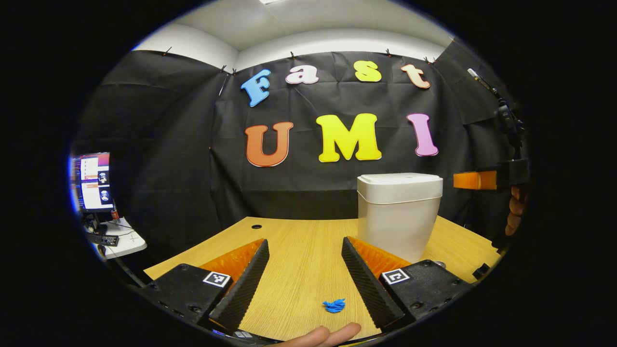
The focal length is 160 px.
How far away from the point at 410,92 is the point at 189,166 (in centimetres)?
146.5

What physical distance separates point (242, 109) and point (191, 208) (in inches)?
29.25

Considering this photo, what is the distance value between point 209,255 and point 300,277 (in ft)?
0.965

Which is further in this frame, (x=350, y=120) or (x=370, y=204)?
(x=350, y=120)

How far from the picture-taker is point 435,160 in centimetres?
66.9

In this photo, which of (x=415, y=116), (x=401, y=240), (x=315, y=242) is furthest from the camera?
(x=415, y=116)

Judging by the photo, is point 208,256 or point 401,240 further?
point 208,256

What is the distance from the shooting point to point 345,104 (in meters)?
0.778

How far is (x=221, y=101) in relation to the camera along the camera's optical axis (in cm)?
83.6

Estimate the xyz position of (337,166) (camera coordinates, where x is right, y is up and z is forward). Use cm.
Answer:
(16.4, 7.2, 78.9)

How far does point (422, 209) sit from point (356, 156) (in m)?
0.579

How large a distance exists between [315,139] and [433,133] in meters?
0.734

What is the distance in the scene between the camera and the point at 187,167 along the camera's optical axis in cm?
66.4

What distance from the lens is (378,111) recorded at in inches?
30.07

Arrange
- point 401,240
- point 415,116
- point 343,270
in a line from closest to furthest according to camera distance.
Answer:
1. point 401,240
2. point 343,270
3. point 415,116

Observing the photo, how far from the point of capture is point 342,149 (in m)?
0.784

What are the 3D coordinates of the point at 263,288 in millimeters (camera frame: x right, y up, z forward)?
(-93, -278, 247)

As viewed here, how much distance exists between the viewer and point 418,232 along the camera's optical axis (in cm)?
24.8

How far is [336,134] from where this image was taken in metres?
0.785

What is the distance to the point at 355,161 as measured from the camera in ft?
2.564

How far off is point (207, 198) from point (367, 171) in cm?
93.5

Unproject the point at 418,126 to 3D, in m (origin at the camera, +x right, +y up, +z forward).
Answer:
(0.671, 0.356, 0.697)

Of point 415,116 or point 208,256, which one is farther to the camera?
point 415,116
